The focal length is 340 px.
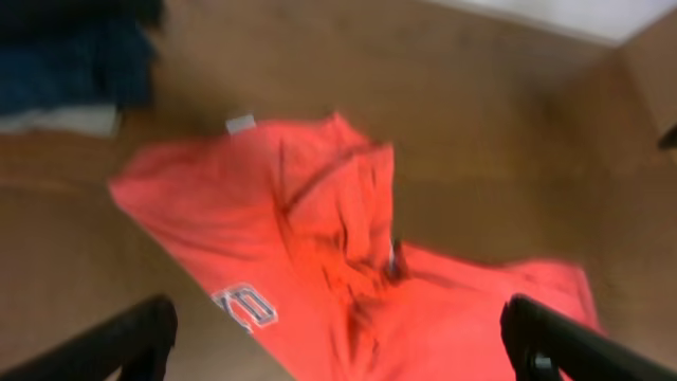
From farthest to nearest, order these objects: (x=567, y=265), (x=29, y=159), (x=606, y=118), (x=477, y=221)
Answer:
(x=606, y=118) > (x=567, y=265) > (x=477, y=221) > (x=29, y=159)

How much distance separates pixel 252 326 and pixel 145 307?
26.2 cm

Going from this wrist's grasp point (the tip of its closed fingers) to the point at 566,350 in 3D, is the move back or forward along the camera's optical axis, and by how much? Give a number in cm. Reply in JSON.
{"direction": "back", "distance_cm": 2.5}

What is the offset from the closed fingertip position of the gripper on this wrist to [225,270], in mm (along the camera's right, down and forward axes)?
(-109, 42, 230)

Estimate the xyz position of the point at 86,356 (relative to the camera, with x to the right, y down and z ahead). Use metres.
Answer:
(-0.047, 0.030, 0.062)

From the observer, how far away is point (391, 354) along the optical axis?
36.4 centimetres

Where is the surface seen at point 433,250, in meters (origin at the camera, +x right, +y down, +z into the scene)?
(0.115, 0.075, 0.428)

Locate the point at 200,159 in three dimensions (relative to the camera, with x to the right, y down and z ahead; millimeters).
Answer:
(-143, -32, 348)

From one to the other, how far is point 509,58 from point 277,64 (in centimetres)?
43.3

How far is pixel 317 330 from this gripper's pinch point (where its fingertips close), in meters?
0.269

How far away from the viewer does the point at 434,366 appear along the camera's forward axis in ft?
1.243

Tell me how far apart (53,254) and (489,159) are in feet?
1.728

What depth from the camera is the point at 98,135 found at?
318 millimetres

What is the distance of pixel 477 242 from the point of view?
460mm

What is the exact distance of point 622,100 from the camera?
73.0 cm

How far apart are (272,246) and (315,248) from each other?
0.046m

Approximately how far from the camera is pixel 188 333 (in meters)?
0.301

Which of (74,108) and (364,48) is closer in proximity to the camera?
(74,108)

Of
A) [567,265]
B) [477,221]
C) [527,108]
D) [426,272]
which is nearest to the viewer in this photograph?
[426,272]

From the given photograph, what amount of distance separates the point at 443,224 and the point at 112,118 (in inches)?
15.30

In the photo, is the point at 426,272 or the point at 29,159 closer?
the point at 29,159

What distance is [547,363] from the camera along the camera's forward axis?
0.261 ft

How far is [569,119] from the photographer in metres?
0.631

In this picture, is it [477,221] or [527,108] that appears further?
[527,108]

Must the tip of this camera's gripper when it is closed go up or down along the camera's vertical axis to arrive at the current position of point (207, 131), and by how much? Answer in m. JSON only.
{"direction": "up", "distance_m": 0.095}

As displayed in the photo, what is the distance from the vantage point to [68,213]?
0.292 meters

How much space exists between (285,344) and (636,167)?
0.750 meters
